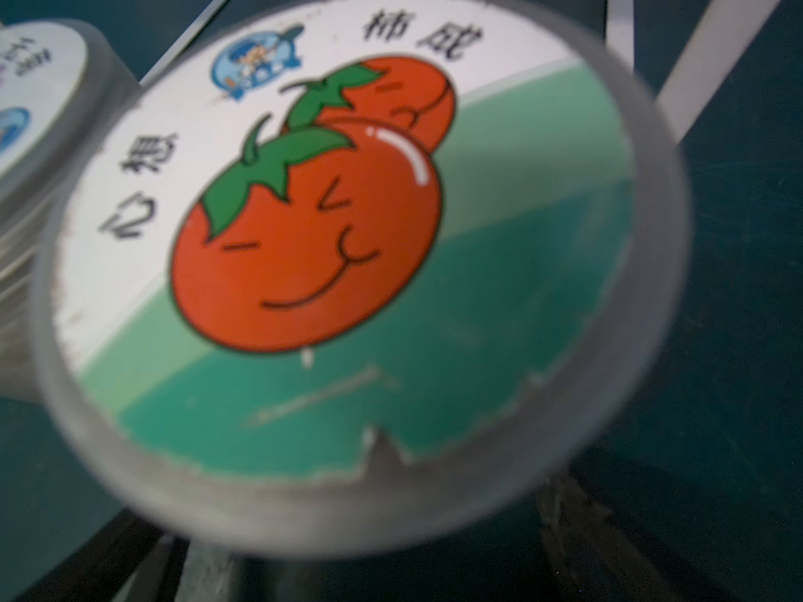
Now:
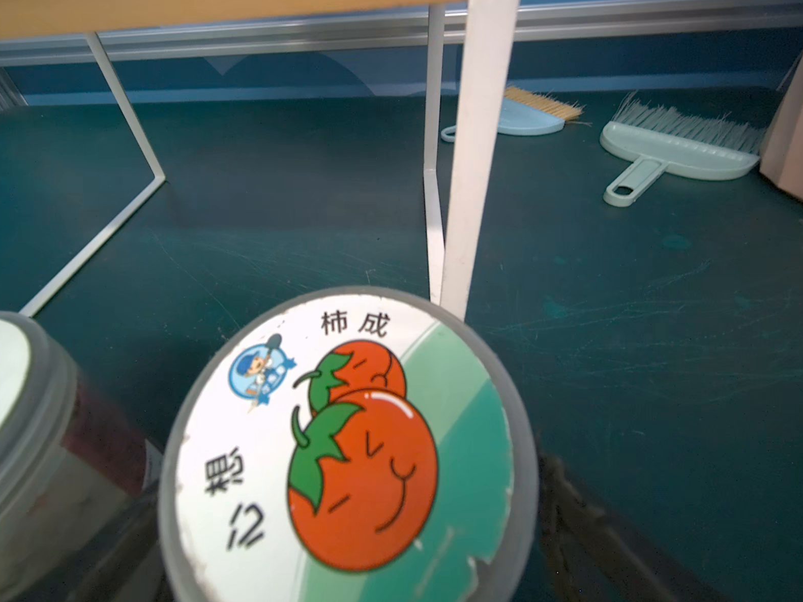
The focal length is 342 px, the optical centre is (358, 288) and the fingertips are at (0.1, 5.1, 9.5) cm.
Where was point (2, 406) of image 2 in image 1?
[53, 105]
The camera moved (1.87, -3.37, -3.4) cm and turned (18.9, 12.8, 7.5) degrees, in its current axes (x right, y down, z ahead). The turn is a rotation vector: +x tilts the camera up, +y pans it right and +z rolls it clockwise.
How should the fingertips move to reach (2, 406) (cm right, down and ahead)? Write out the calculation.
In image 1: (53, 105)
Lens distortion: small, but non-square pixels can throw off triangulation
Depth by eye: about 9.3 cm
Right of the camera: about -9.7 cm
Down from the camera: about 3.0 cm
Offset = (right, down, depth) - fingertips = (-9.7, 3.0, 9.3) - (0.1, 5.1, 9.5) = (-9.8, -2.1, -0.2) cm
Between the fingers? no
